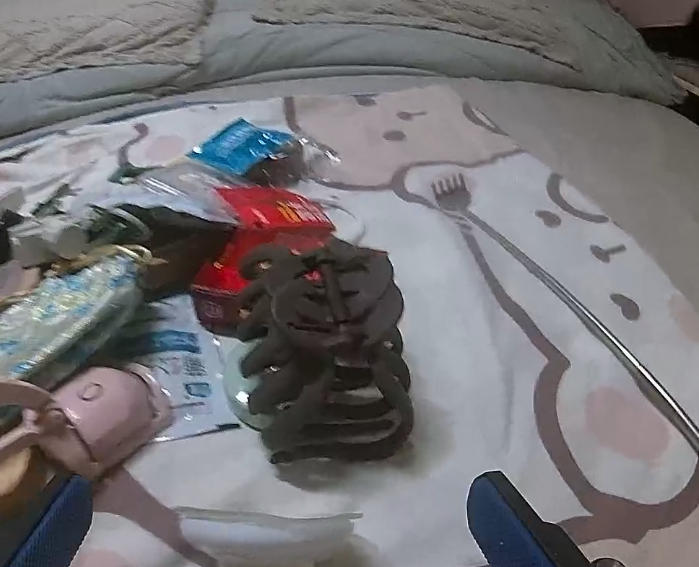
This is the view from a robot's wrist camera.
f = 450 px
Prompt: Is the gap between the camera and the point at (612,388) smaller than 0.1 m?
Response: Nope

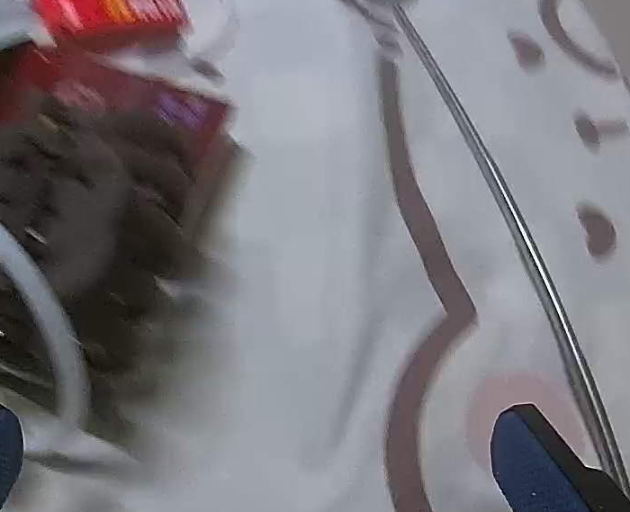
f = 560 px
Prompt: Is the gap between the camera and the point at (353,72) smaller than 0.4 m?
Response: Yep

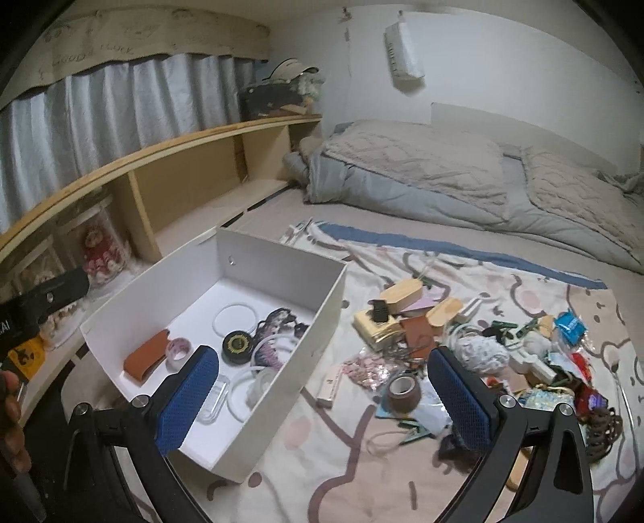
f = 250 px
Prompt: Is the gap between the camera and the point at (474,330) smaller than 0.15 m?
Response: Nope

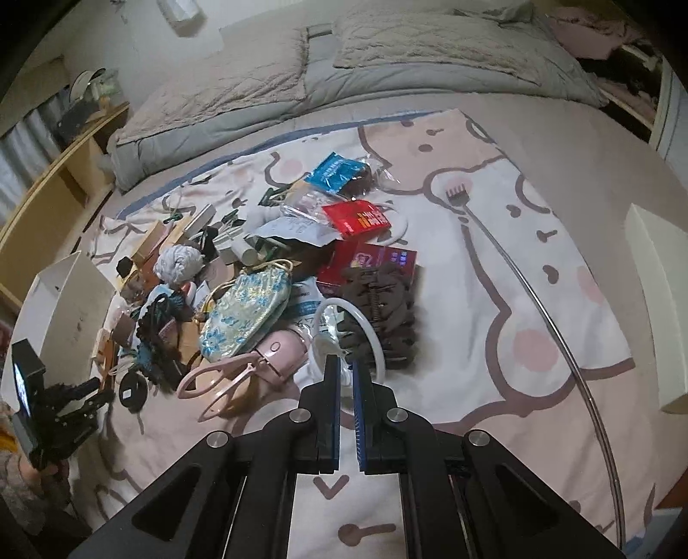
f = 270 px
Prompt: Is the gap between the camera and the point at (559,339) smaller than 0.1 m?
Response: Nope

